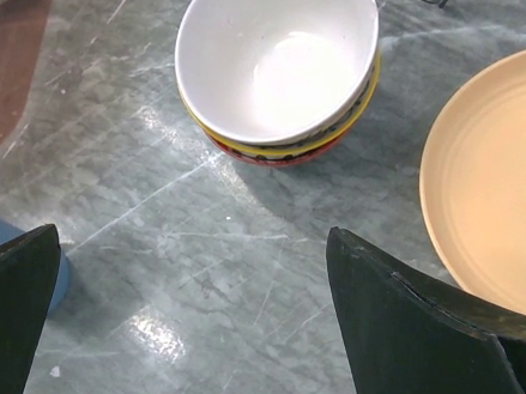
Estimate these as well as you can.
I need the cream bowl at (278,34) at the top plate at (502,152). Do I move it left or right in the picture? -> right
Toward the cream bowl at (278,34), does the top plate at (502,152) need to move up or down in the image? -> up
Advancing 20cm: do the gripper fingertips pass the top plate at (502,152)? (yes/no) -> yes
